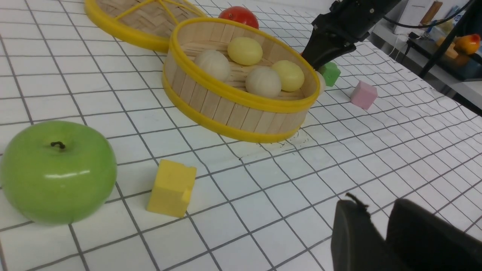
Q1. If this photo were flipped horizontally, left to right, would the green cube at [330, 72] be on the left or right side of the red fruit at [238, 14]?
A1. left

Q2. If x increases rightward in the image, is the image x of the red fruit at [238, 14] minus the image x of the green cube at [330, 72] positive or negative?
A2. negative

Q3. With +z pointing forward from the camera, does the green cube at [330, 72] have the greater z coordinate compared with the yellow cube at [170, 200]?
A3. yes

